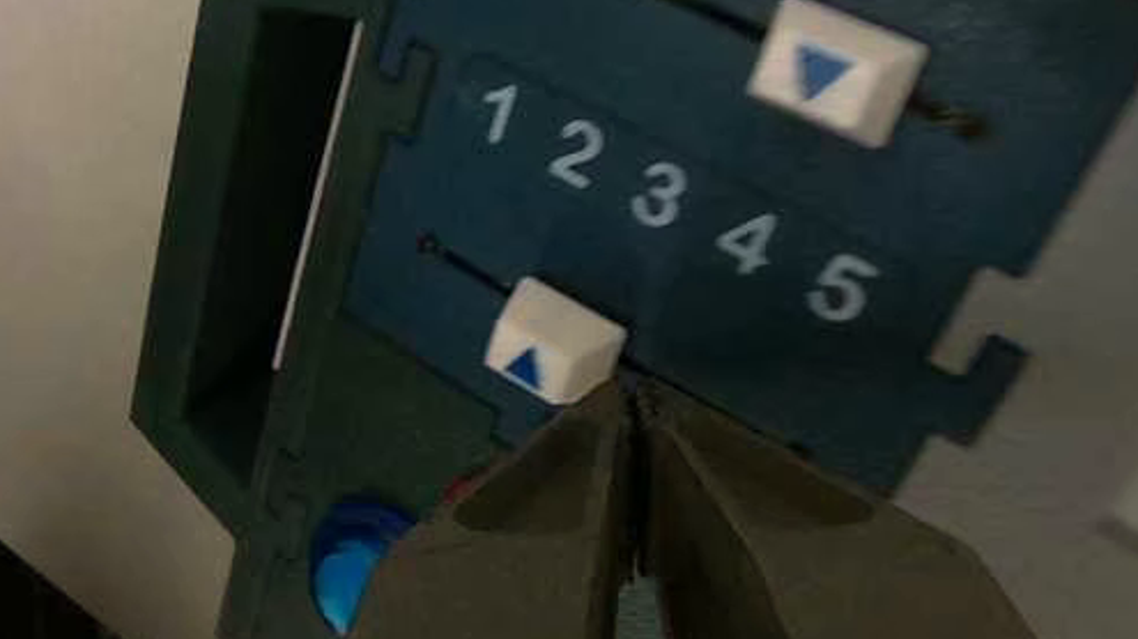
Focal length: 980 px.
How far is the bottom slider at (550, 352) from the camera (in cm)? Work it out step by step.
Real size ≈ 1.6 cm
Opposite edges: (529, 391), (578, 303)
Size in the image = √((578 − 529)² + (391 − 303)²) = 101 px
Distance from the camera = focal length × real size / size in the image = 980 × 1.6 / 101 = 15.5 cm
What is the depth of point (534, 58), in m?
0.151
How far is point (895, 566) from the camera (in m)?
0.079
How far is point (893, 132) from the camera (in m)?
0.130
